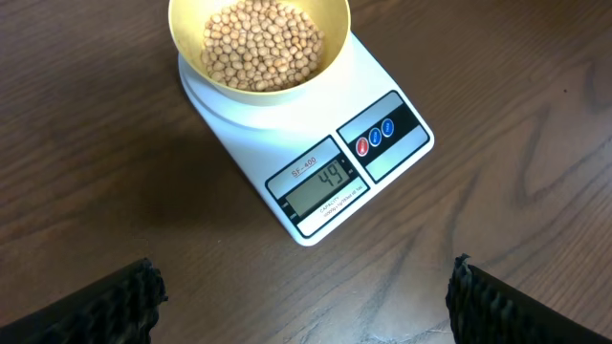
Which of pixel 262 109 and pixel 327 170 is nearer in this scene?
pixel 262 109

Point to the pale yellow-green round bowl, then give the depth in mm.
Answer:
(186, 43), 202 mm

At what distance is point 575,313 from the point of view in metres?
0.262

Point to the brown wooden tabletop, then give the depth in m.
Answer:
(87, 143), 0.251 m

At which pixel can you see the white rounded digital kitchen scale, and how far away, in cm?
(316, 115), 25.1 cm

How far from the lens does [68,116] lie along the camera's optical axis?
25.5 cm

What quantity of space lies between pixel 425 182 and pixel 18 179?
0.331 metres

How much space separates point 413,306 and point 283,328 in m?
0.105

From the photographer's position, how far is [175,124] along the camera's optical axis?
0.863 feet

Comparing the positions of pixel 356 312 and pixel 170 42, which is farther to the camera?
pixel 170 42

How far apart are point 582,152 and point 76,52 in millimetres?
482

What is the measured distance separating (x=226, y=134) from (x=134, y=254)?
4.54 inches

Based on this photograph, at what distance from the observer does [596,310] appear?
0.265m

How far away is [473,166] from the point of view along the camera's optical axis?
0.285 m

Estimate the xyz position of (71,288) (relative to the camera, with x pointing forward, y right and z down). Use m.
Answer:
(0.225, -0.174, 0.084)

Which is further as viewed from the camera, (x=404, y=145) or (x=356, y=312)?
(x=404, y=145)

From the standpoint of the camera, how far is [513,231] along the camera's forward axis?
0.274 m

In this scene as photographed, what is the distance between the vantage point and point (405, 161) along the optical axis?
0.263 metres

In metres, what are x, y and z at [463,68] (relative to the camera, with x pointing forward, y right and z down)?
(0.310, 0.155, -0.105)

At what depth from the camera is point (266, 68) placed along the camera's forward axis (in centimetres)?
22.8
